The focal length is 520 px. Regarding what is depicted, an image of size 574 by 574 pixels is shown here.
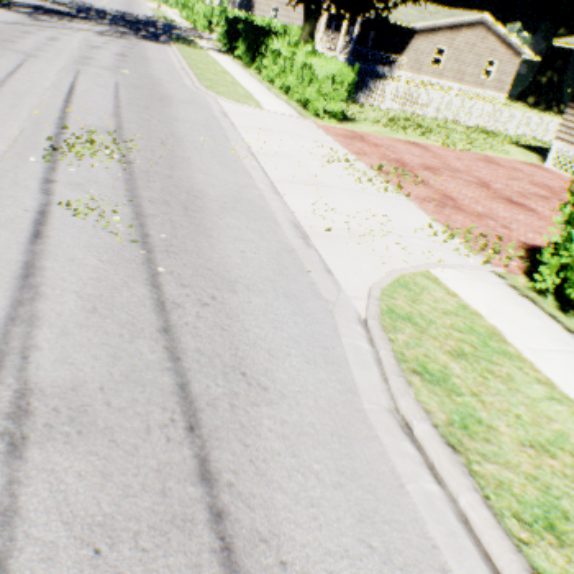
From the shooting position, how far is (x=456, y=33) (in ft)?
128

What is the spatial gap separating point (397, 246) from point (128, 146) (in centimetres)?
556

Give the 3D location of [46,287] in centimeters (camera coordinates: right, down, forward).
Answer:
(-248, -4, 542)

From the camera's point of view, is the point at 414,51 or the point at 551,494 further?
the point at 414,51

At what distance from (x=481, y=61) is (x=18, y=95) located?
3971 centimetres

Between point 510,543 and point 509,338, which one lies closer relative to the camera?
point 510,543

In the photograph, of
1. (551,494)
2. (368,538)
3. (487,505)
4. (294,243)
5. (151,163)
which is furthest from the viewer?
(151,163)

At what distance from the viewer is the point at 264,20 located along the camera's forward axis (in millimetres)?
53884

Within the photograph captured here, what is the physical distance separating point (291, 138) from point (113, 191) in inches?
272

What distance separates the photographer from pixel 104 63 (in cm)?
1775

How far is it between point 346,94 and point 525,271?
10.4 m

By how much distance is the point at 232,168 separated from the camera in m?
10.4

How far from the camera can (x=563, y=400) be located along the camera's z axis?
586cm

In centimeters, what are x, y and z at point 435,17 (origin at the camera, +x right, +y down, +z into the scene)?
(1187, -2173, 3919)

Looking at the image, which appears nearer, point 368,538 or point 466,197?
point 368,538

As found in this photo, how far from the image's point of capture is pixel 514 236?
36.0 ft

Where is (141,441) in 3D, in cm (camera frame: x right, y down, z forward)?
(-109, 110, 413)

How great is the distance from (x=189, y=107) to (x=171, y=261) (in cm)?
947

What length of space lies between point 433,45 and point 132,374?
4192 centimetres

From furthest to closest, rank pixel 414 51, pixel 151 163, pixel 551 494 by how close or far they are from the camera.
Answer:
pixel 414 51 > pixel 151 163 > pixel 551 494

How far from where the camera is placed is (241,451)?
4300 mm

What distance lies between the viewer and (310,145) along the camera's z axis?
45.2 ft

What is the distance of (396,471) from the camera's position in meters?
4.56
